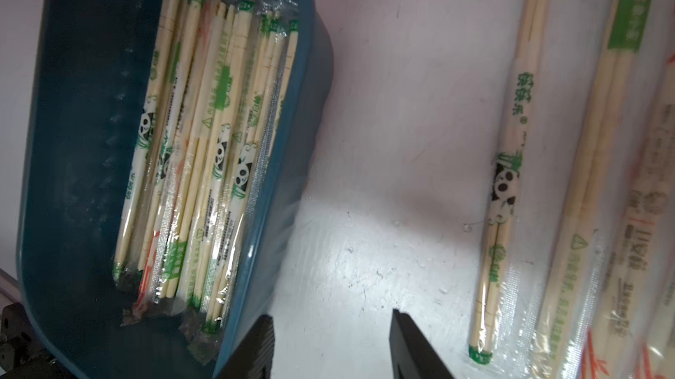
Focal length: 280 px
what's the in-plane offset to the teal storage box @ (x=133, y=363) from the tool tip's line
Left by 12.7 cm, down by 8.6 cm.
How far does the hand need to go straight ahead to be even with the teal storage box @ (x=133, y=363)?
3.9 cm.
